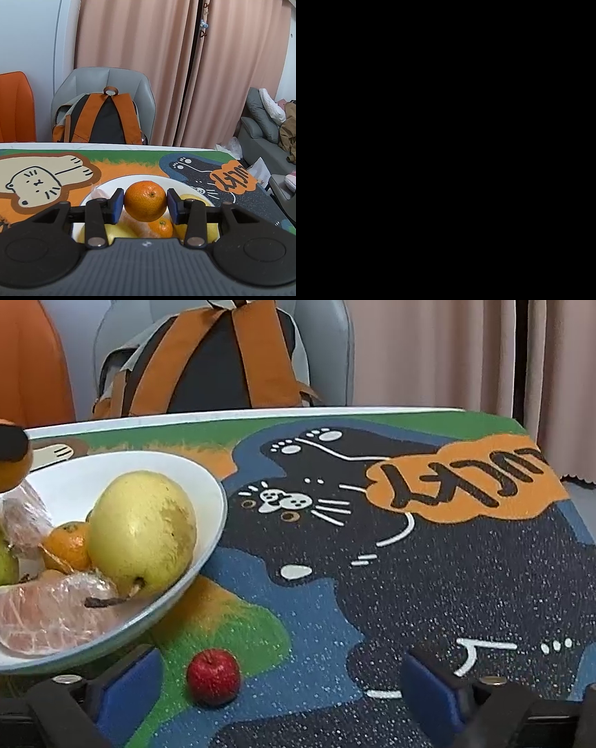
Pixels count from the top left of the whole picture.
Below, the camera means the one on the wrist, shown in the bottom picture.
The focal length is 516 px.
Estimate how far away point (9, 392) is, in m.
1.031
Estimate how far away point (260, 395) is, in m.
0.704
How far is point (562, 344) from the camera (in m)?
1.320
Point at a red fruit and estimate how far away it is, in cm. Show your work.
Location: (212, 676)
Edges: (185, 678), (241, 678)
Apparent size = 241 - 185 = 56 px
Real size ≈ 2.5 cm
Distance = focal length * real size / apparent size = 516 * 2.5 / 56 = 23.0 cm
